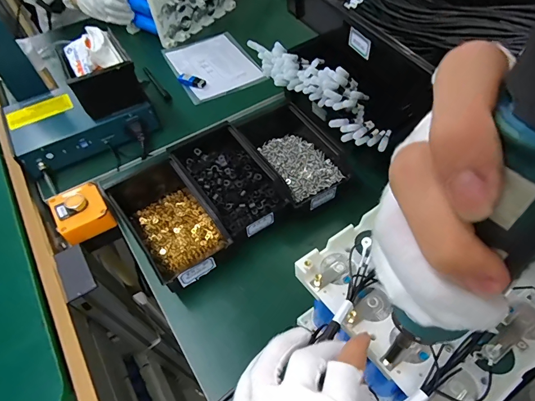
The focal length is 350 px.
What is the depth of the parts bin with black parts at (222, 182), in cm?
51.6
